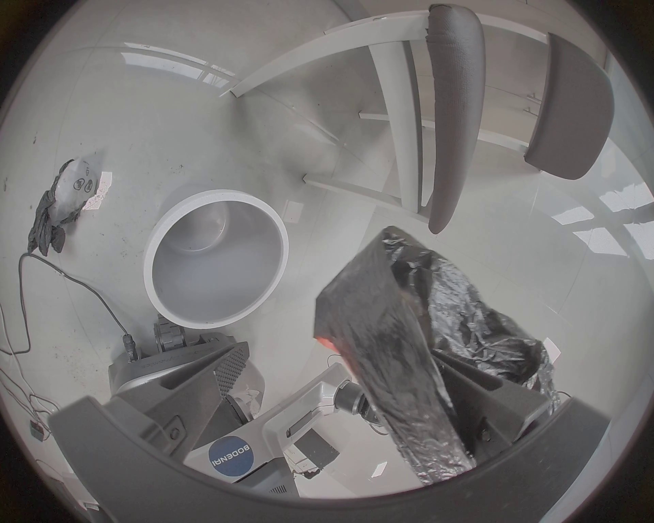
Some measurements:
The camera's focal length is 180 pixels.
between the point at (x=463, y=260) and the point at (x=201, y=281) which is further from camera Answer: the point at (x=463, y=260)
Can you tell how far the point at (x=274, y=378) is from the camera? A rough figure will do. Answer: 111 cm
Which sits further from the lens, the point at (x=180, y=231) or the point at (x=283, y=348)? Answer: the point at (x=283, y=348)
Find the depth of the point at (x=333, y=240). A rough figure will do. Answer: 87 cm
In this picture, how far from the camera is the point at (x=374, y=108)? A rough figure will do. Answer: 60 cm
